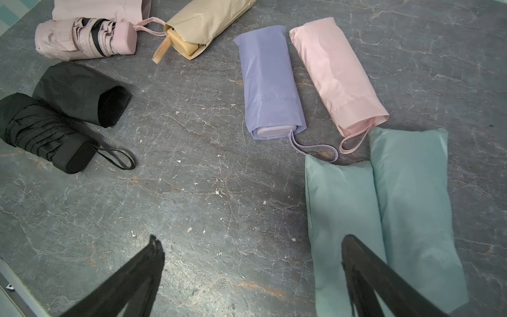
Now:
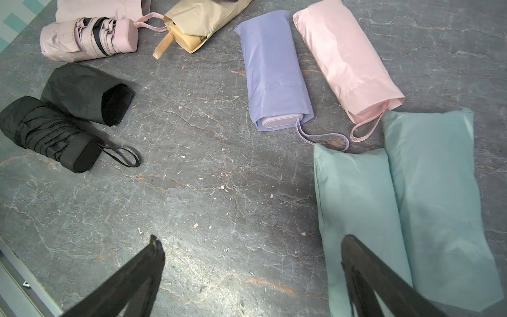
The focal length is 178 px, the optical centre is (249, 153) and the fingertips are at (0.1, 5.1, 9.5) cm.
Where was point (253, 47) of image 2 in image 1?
[251, 59]
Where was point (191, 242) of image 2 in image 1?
[185, 246]
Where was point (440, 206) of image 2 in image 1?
[417, 216]
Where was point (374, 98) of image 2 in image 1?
[361, 115]
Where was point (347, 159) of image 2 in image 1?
[335, 170]
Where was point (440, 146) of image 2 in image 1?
[418, 162]
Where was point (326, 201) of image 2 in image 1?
[316, 209]
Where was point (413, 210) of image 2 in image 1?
[393, 219]
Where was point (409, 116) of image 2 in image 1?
[393, 132]
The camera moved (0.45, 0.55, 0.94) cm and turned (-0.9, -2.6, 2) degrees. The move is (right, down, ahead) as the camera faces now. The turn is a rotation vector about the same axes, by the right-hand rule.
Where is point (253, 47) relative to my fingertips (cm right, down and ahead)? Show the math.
In image 1: (251, 59)
Lens distortion: small
Corrected for the turn = (251, 59) rotated by (0.9, 2.6, -2) degrees = (256, 55)
Disparity in y = 55 - 47 = 8 px, too small to triangulate
Estimated depth ~ 25.1 cm
Right of the camera ~ 0.6 cm
Down from the camera ~ -13.9 cm
Offset = (right, down, depth) - fingertips = (0.6, -13.9, 25.1) - (0.1, 5.1, 9.5) = (0.5, -19.0, 15.6) cm
Is that point where the fingertips would close? no
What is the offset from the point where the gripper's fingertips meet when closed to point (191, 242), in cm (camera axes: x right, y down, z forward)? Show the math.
In image 1: (185, 246)
Lens distortion: small
Corrected for the turn = (185, 246) rotated by (0.9, 2.6, -2) degrees = (198, 243)
Disparity in x = 198 - 191 = 7 px, too small to triangulate
Estimated depth ~ 21.8 cm
Right of the camera ~ -7.1 cm
Down from the camera ~ 10.2 cm
Offset = (right, down, depth) - fingertips = (-7.1, 10.2, 21.8) - (0.1, 5.1, 9.5) = (-7.2, 5.1, 12.3) cm
Is that point where the fingertips would close? no
